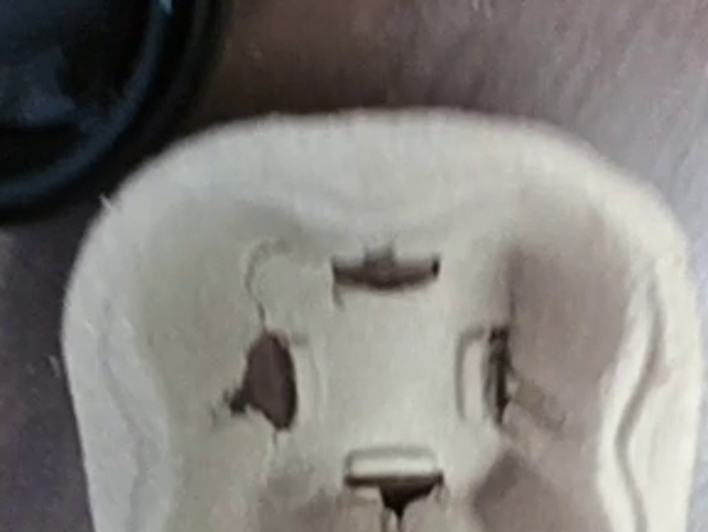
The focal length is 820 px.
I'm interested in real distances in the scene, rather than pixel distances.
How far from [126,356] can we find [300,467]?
61mm

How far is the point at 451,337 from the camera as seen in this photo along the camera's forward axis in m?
0.171

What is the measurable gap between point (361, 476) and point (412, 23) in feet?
0.318

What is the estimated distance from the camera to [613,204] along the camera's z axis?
0.120 metres

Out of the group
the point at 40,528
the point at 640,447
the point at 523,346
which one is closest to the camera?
the point at 640,447

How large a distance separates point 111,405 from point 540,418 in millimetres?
80

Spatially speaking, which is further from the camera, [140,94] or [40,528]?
[40,528]

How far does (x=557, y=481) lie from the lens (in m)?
0.150

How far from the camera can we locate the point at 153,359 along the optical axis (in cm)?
13.6

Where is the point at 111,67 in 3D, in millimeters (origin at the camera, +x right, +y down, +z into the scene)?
(-47, -38, 151)

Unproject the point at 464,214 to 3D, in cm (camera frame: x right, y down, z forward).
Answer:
(1.7, -0.8, 13.0)

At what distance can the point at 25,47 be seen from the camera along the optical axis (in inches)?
5.99

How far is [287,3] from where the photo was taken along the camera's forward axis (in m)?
0.165

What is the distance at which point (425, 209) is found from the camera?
0.127 m

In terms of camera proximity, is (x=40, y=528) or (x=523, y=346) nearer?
(x=523, y=346)

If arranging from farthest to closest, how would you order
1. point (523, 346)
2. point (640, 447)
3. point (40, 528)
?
point (40, 528) → point (523, 346) → point (640, 447)

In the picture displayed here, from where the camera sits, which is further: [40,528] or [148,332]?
[40,528]

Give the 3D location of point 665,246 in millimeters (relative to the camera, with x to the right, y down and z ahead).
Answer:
(47, -3, 120)

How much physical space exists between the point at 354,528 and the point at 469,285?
5.6 cm

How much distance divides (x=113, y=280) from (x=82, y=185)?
2.5cm

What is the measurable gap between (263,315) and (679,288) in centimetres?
8.7

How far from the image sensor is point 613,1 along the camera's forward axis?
0.522 ft

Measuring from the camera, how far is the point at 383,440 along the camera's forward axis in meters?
0.176
